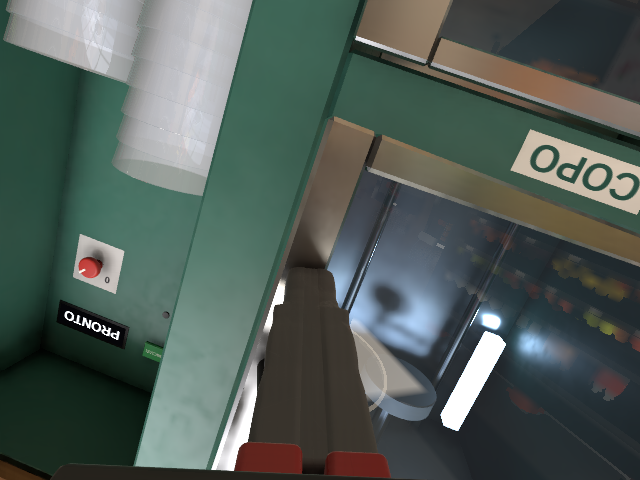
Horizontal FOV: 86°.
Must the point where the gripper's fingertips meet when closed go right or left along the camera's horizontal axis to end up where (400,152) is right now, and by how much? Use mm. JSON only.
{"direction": "right", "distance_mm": 41}

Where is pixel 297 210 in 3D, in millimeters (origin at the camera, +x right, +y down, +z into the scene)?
(-10, -14, 159)

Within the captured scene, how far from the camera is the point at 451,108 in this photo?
26.6 cm

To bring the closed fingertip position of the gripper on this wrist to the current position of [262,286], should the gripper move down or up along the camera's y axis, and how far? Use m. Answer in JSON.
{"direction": "down", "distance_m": 0.022}

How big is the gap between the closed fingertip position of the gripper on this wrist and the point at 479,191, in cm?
9.4

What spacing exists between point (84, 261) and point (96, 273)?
2.5 cm

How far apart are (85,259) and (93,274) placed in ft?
0.08

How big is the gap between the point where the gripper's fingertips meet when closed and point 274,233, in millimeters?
147

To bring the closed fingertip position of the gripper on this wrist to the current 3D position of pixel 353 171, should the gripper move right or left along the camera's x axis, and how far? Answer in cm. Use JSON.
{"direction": "right", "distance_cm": 2.0}

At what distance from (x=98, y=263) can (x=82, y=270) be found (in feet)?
0.09

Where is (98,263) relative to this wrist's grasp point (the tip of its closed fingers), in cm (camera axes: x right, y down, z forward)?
(-33.9, 1.5, 37.2)

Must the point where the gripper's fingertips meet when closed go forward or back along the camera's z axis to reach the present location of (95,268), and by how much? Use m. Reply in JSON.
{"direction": "forward", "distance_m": 0.368}

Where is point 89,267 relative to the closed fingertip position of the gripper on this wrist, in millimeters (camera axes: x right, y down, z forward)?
(-351, 21, 369)

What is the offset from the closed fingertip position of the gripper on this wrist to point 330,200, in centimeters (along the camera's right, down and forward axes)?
(1.0, -3.9, -1.0)

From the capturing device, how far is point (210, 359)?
0.34 meters

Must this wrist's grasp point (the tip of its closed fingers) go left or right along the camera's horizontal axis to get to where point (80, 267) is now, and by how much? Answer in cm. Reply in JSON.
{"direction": "left", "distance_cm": 36.7}

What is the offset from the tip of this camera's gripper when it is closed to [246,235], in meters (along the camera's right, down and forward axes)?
(-0.061, -0.025, 0.144)

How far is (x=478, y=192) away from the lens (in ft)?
0.55

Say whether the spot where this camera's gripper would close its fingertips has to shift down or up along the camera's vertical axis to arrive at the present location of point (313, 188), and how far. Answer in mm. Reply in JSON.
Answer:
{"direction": "up", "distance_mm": 44}

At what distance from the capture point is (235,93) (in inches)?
11.23
